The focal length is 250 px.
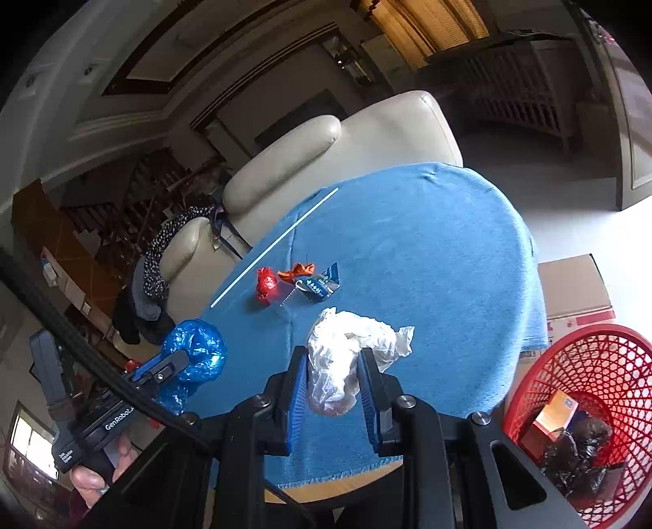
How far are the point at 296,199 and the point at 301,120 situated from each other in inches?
160.44

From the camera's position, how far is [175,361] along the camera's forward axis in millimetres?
195

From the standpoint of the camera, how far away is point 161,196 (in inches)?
128.44

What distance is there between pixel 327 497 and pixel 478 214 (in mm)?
425

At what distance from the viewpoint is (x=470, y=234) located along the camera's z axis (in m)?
0.316

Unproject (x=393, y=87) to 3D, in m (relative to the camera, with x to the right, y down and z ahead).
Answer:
(1.105, -3.465, 3.215)

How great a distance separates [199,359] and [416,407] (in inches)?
8.46

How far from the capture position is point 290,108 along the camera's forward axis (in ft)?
12.220

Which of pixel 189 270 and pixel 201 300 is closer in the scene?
pixel 189 270

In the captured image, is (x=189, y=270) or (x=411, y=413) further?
(x=189, y=270)

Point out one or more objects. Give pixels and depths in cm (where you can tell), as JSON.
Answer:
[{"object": "blue packet", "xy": [320, 285], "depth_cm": 42.0}, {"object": "cardboard box", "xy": [575, 289]}, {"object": "blue plastic bag", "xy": [195, 349], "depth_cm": 21.5}, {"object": "crumpled white plastic bag", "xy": [342, 358], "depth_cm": 10.9}, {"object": "red basket", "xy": [578, 390]}]

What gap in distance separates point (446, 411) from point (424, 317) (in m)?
0.118

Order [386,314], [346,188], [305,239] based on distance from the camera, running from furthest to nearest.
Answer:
[346,188], [305,239], [386,314]

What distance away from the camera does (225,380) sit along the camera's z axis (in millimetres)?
428

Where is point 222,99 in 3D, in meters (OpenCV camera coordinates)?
(-2.017, -3.532, 3.395)

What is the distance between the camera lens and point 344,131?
29.49 inches

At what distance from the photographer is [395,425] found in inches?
2.83

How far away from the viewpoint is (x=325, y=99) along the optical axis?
3.644 metres
